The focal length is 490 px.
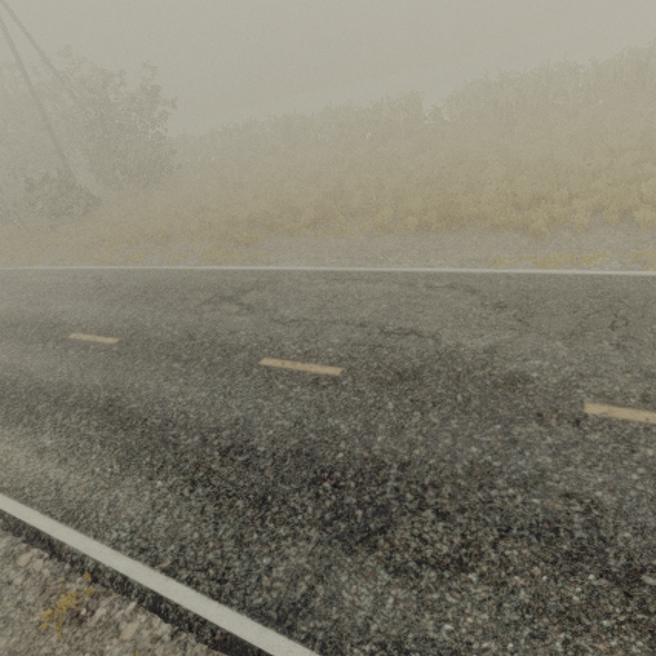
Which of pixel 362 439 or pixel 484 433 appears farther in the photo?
pixel 362 439

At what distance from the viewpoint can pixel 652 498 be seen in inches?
181

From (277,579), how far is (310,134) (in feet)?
74.7

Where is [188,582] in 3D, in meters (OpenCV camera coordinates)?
(-1.48, 2.73, 5.42)

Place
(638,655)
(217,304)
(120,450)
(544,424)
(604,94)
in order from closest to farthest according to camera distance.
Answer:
(638,655)
(544,424)
(120,450)
(217,304)
(604,94)

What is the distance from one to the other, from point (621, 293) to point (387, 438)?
4.55 metres

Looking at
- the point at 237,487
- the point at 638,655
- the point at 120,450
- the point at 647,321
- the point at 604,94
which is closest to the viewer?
the point at 638,655

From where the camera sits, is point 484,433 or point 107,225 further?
point 107,225

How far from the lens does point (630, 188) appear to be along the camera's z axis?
35.3 ft

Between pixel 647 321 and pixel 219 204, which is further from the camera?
pixel 219 204

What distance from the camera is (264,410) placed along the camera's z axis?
743 centimetres

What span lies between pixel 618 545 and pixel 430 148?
17.5 metres

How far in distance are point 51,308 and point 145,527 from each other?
9.75m

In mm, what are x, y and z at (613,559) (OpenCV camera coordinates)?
(2536, 2047, 4252)

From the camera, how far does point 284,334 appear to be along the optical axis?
919cm

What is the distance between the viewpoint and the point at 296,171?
67.5 ft

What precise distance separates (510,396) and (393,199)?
34.2 feet

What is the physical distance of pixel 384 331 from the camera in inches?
329

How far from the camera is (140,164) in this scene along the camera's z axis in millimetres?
24772

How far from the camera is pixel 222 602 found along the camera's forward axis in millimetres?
5104

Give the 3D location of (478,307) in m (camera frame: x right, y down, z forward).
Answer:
(2.58, -0.37, 8.28)

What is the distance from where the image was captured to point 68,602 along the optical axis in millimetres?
5677
